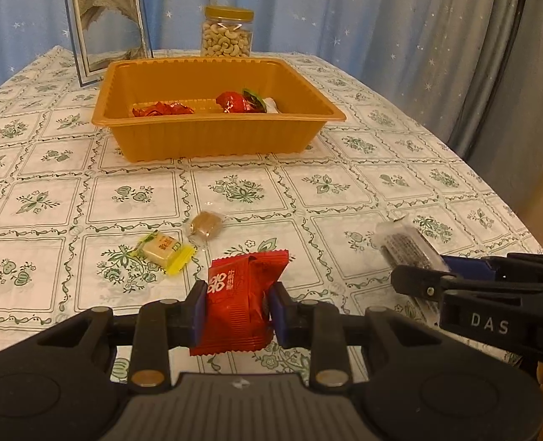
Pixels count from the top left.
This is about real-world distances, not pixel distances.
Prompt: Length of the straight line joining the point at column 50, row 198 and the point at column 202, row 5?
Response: 68.9 centimeters.

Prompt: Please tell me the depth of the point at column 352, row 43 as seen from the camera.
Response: 94.0 centimeters.

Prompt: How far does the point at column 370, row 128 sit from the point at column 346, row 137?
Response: 7.3 centimeters.

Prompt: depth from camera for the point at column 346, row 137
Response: 44.6 centimeters.

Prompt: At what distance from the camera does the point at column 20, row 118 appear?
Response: 34.5 centimeters.

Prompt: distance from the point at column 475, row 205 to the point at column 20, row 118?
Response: 67.6 centimeters.

